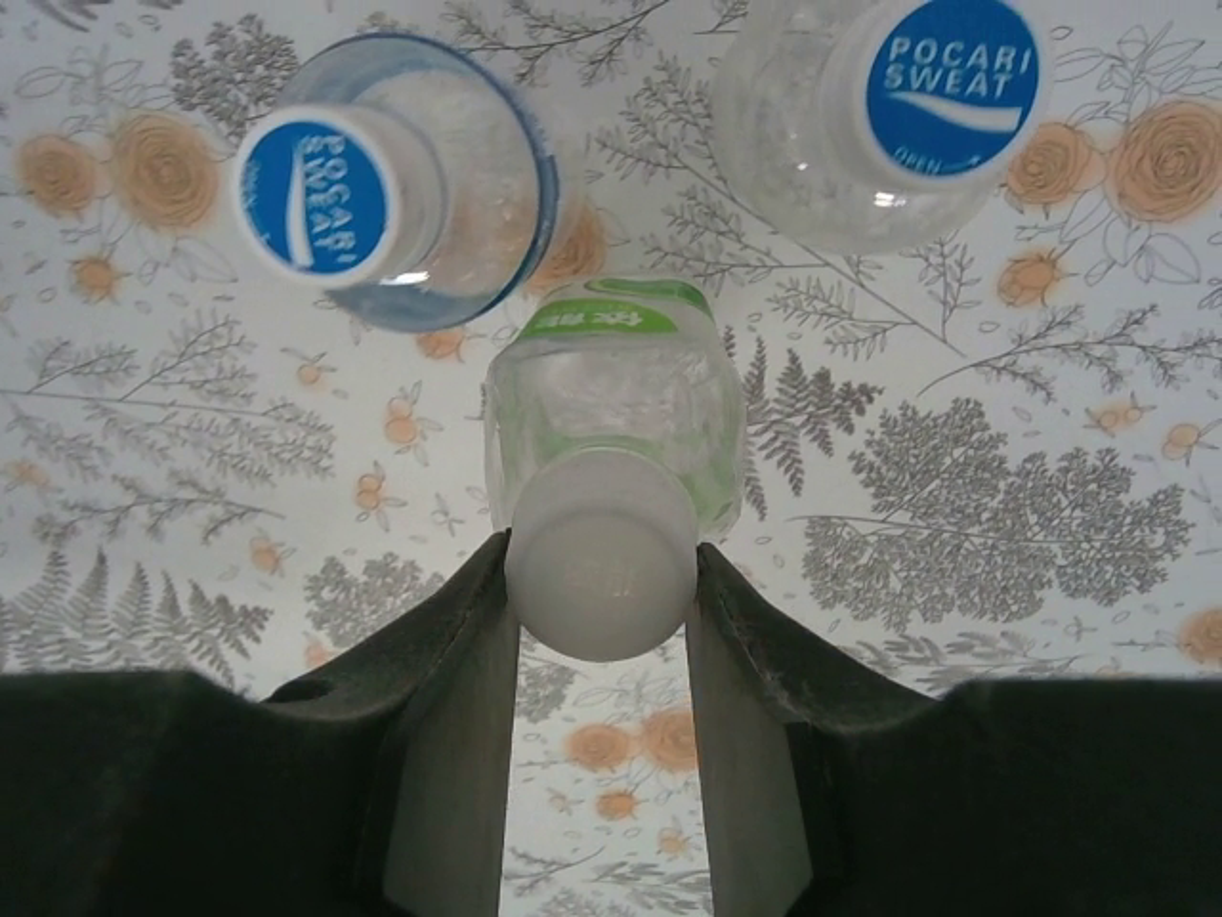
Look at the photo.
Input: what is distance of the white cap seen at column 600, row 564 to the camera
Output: 126 mm
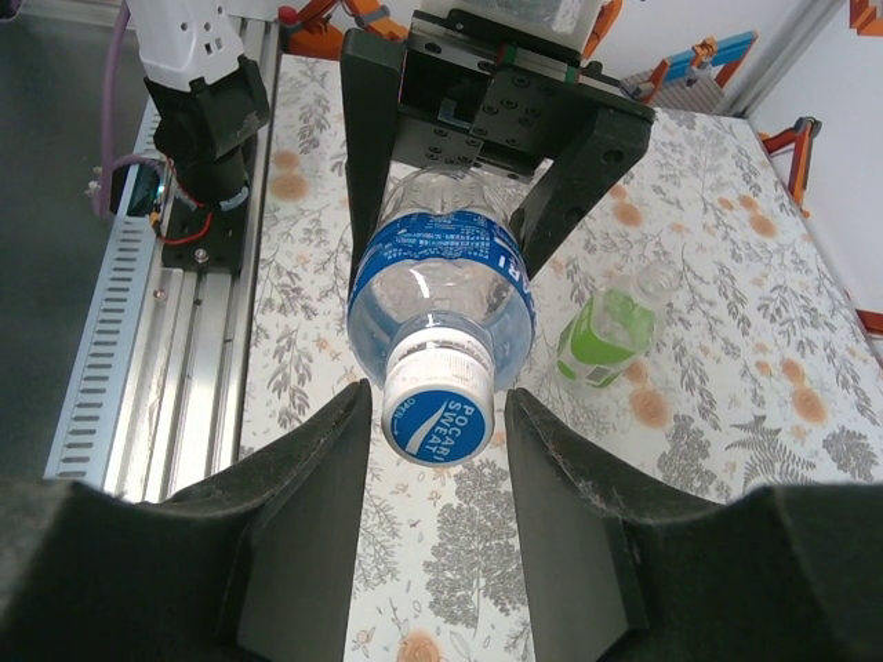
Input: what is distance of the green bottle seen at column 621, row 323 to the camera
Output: 434 mm
